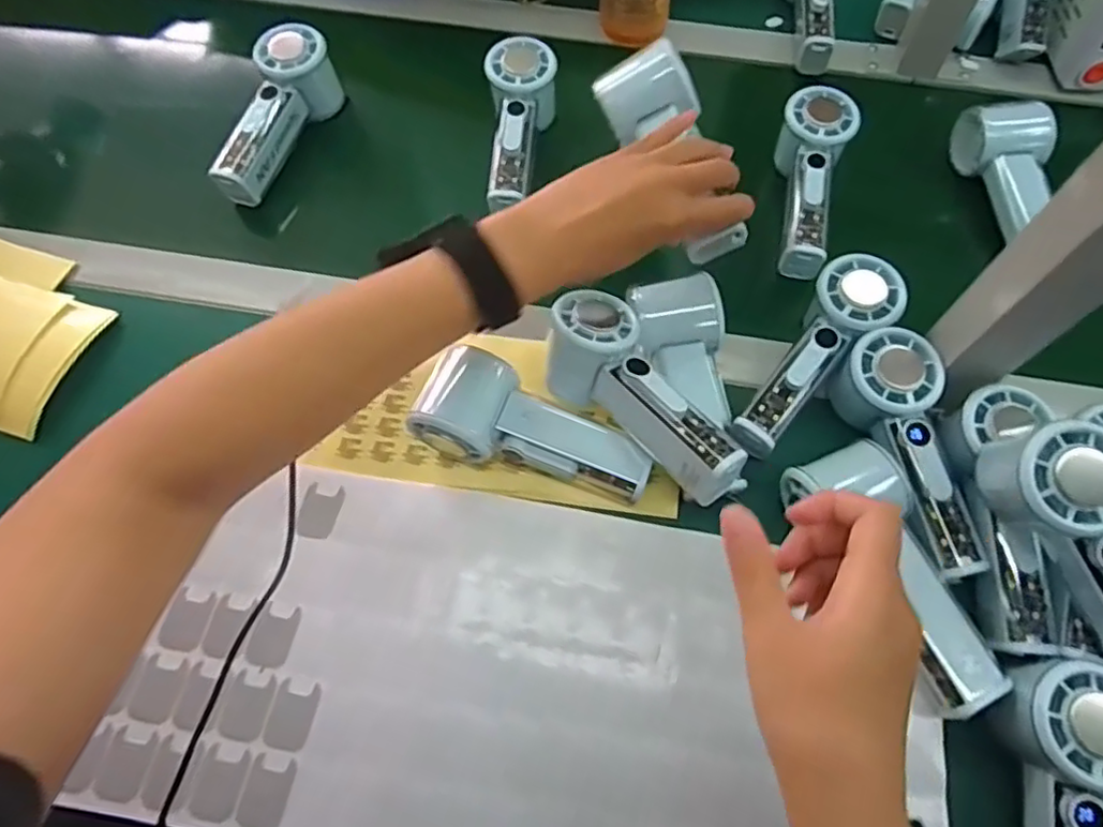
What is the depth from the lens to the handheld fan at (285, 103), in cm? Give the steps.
Edge pixels: (315, 28), (250, 208)
Physical size across the view ≈ 16.2 cm
Size in the image = √((315 − 250)² + (208 − 28)²) = 191 px
Focal length ≈ 660 px
Depth = focal length × physical size ÷ size in the image = 660 × 16.2 ÷ 191 = 56.0 cm
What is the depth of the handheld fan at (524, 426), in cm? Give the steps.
Edge pixels: (431, 374), (636, 501)
Physical size across the view ≈ 15.9 cm
Size in the image = √((636 − 431)² + (501 − 374)²) = 241 px
Depth = focal length × physical size ÷ size in the image = 660 × 15.9 ÷ 241 = 43.5 cm
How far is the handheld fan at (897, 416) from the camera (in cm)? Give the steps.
Edge pixels: (847, 355), (987, 567)
Physical size across the view ≈ 16.1 cm
Size in the image = √((987 − 847)² + (567 − 355)²) = 254 px
Depth = focal length × physical size ÷ size in the image = 660 × 16.1 ÷ 254 = 41.8 cm
